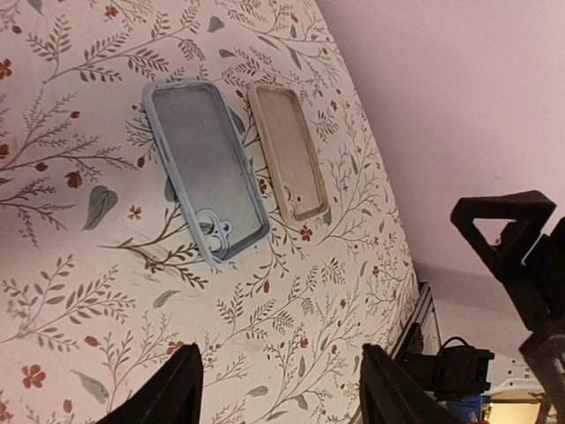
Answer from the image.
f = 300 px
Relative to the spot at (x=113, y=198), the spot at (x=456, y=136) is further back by 27 centimeters.
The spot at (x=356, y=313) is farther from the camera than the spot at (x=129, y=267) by 18 centimeters.
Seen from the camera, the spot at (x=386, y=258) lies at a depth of 45 centimeters.
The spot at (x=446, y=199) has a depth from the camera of 50 centimeters.
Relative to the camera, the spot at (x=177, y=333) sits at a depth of 20 centimeters.
